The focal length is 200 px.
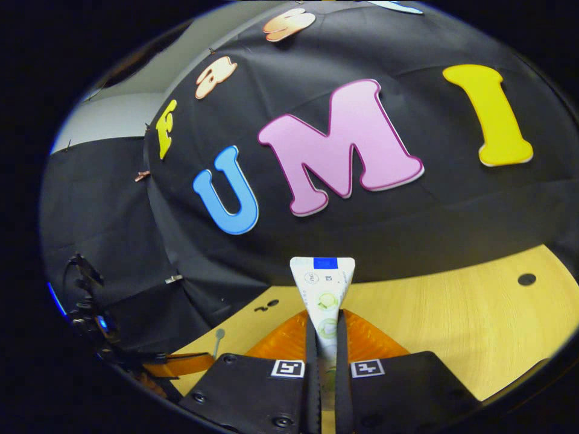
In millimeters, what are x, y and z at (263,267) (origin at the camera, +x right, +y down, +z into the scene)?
(-112, 238, 780)

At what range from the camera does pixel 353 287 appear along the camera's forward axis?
1.913 ft

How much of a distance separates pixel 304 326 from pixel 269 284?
820 millimetres

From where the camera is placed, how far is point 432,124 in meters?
0.274

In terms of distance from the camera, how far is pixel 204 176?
2.221 feet

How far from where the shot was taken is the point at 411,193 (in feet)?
1.183

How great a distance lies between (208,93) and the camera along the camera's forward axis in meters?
0.560

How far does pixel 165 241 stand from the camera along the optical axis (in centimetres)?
94.5

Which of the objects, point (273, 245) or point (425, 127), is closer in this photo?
point (425, 127)

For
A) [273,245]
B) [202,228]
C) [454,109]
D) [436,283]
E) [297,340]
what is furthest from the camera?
[202,228]

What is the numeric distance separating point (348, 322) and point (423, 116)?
0.432 meters

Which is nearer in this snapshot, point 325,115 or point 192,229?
point 325,115

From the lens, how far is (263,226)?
64.1cm

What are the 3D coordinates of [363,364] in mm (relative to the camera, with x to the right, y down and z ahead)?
(29, 75, 58)

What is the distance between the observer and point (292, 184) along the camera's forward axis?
509 mm

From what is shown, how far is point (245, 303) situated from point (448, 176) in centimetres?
105.9

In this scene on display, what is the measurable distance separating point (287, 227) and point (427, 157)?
1.440 feet

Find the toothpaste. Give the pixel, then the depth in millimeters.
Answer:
(324,289), 129 millimeters
